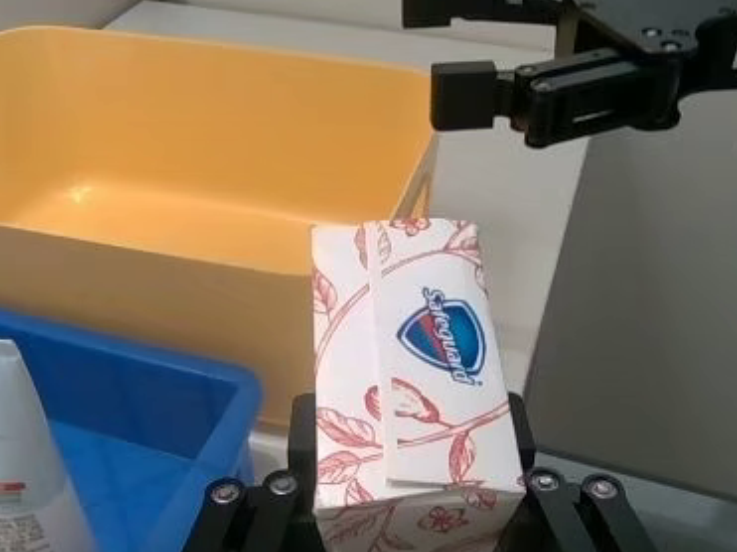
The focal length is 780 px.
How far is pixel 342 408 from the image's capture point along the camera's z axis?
0.145 m

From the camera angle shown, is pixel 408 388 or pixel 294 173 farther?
pixel 294 173

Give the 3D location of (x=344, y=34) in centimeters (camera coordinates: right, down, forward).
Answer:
(-2.2, -22.6, 74.5)

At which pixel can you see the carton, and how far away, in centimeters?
(410, 386), 14.6 centimeters

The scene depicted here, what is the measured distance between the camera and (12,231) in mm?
325

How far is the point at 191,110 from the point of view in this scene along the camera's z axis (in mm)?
470

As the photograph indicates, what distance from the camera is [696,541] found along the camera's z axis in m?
1.071

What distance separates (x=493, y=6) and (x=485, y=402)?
0.603ft

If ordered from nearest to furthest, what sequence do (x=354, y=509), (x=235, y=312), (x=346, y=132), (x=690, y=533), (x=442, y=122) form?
(x=354, y=509)
(x=442, y=122)
(x=235, y=312)
(x=346, y=132)
(x=690, y=533)

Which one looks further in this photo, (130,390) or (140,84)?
(140,84)

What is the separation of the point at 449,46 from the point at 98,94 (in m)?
0.360

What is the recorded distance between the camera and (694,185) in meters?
0.751

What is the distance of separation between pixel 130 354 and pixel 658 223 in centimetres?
60.9

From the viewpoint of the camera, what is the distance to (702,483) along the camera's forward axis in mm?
1001

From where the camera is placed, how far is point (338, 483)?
5.48 inches

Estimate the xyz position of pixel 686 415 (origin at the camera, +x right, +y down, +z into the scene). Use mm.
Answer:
(388, 171, 939)

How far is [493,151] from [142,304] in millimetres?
330

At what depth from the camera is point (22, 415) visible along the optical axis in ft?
0.685
